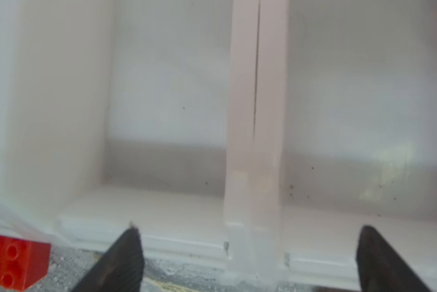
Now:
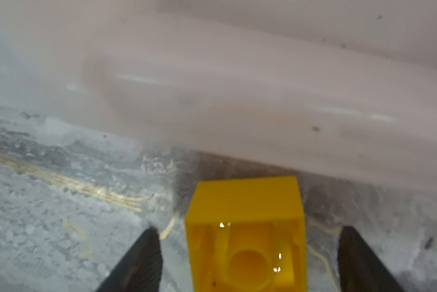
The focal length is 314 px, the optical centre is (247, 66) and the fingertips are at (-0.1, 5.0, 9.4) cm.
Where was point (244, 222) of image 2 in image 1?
out of view
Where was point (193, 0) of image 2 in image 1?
[299, 199]
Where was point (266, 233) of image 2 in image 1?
out of view
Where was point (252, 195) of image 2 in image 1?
out of view
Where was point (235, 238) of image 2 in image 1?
out of view
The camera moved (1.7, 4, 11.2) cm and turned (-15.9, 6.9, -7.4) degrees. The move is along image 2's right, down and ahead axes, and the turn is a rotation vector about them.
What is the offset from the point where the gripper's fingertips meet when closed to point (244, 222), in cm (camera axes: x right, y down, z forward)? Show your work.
Match in image 1: out of view, so can't triangulate
Depth by eye ≈ 8.4 cm
Right of the camera ≈ -0.1 cm
Down from the camera ≈ 3.9 cm
Offset = (right, down, depth) − fingertips = (-0.1, 3.9, 8.4) − (-0.1, 5.0, 9.4) = (0.0, -1.1, -1.0) cm
Between the fingers? maybe
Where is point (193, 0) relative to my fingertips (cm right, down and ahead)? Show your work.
Match in image 1: (299, 199)
Lens distortion: small, but non-square pixels can throw off triangulation
Depth by eye ≈ 9.4 cm
Right of the camera = (x − centre x) × depth / focal length = (193 − 247) × 9.4 / 314 = -1.6 cm
Down from the camera = (y − centre y) × depth / focal length = (0 − 66) × 9.4 / 314 = -2.0 cm
Offset = (right, down, depth) − fingertips = (-1.6, -2.0, 9.4) − (-0.1, 5.0, 9.4) = (-1.5, -7.0, 0.0) cm
Between the fingers? no
